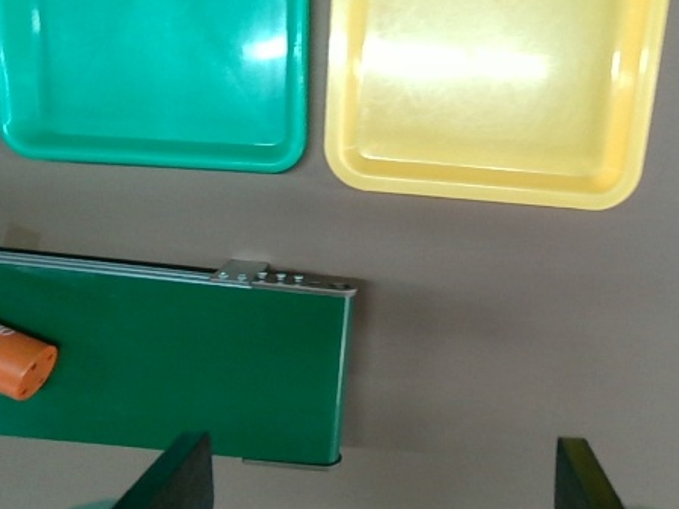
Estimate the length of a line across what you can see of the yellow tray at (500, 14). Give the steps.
Actual size ≈ 26.6 cm
Opposite edges: (331, 25), (661, 41)
Apparent size = √((661 − 331)² + (41 − 25)²) = 330 px
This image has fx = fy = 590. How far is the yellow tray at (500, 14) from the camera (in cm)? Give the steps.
Depth = focal length × actual size ÷ apparent size = 590 × 26.6 ÷ 330 = 47.6 cm
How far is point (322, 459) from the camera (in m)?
0.495
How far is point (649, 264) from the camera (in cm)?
53.4
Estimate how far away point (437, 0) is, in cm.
48.6
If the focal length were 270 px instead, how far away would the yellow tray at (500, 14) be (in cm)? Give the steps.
Depth = focal length × actual size ÷ apparent size = 270 × 26.6 ÷ 330 = 21.8 cm
